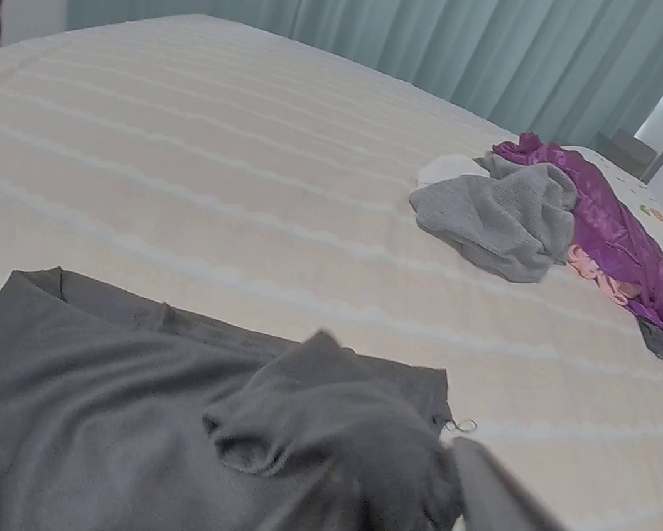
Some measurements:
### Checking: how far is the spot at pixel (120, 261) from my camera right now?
around 9.0 inches

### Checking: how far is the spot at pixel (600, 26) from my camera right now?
around 35.0 inches

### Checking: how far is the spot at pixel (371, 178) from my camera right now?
around 16.1 inches

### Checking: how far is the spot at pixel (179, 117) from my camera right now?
around 16.1 inches

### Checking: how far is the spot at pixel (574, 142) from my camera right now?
around 50.5 inches

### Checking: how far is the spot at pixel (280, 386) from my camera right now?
around 6.0 inches

